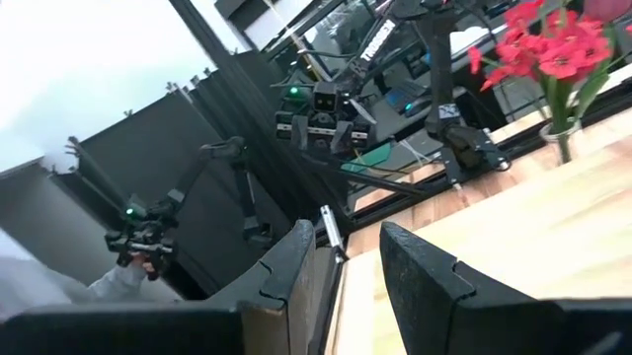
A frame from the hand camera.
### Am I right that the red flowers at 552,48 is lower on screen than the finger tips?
No.

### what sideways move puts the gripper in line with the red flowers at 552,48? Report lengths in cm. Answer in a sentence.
To line the gripper up with the red flowers at 552,48, it needs to move 23.7cm to the right.

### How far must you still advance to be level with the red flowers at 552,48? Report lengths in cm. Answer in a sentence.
Looking down the gripper's axis, the fingertips are behind the red flowers at 552,48 by 27.3cm.

